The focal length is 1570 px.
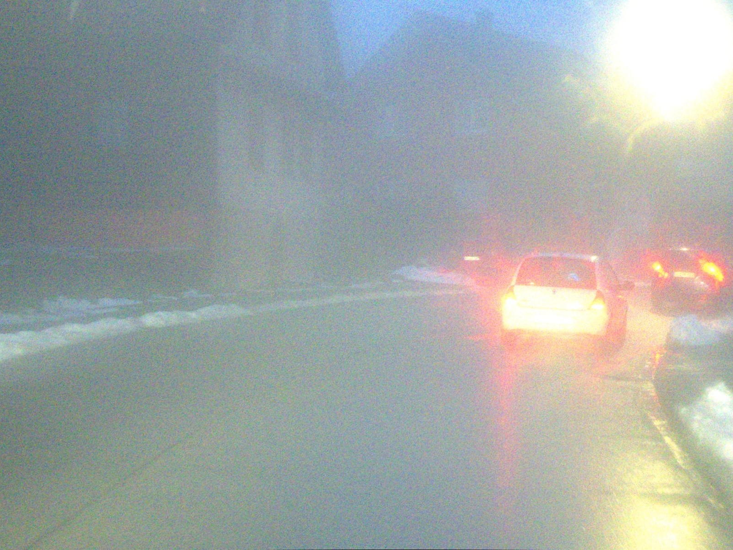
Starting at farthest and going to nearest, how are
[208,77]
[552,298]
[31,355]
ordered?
[208,77] → [552,298] → [31,355]

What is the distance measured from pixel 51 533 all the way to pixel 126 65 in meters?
25.8

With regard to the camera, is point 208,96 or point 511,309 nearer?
point 511,309

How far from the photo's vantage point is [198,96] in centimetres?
3250

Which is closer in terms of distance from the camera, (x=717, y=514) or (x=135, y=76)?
(x=717, y=514)

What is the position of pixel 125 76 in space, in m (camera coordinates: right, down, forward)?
(-5.04, -4.13, 32.91)

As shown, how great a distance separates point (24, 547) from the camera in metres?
7.43

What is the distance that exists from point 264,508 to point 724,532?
251 centimetres

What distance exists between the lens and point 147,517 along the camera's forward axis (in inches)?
328

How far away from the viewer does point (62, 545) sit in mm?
7537

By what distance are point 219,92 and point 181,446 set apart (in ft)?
72.0

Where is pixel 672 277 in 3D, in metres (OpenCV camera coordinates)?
(7.09, 0.05, 36.21)

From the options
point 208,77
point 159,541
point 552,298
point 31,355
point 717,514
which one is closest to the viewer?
point 159,541

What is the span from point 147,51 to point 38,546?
26.1m

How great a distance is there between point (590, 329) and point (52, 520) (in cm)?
1448

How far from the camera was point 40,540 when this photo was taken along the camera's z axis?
767 cm

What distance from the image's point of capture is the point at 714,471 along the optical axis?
10.8m

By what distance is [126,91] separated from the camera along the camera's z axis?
108ft

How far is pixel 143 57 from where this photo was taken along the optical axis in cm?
3272

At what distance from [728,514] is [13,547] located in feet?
13.4

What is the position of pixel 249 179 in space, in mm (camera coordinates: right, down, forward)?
(-2487, -2012, 33389)

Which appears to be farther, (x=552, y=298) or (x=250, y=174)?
(x=250, y=174)

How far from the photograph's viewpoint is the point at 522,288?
2232cm
